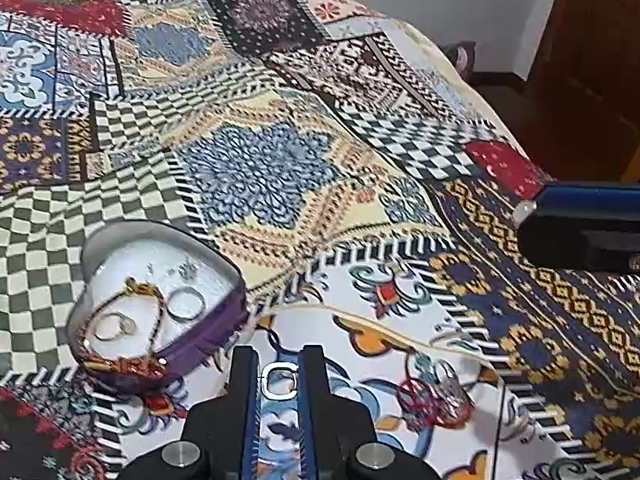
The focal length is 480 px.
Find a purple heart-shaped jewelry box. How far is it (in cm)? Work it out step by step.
Pixel: (163, 304)
Endpoints: (80, 295), (237, 330)
Size in pixels = √((237 - 80)² + (330 - 295)²) = 161 px
Actual size ≈ 9.2 cm
Depth = focal length · actual size / size in pixels = 480 · 9.2 / 161 = 27.4 cm
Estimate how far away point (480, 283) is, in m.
0.28
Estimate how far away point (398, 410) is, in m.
0.21
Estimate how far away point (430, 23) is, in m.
1.75
